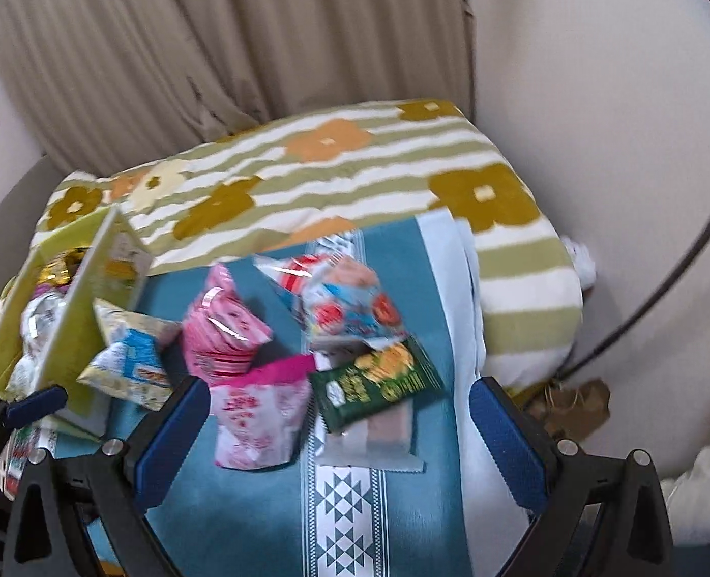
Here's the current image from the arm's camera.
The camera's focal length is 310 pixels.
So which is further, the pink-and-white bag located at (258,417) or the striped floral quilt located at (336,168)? The striped floral quilt
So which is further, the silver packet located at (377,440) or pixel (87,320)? Pixel (87,320)
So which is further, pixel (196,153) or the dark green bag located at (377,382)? Pixel (196,153)
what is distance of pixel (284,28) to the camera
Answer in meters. 0.882 meters
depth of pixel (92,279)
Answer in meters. 0.274 meters
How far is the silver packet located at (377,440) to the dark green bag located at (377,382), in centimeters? 4.6 centimeters
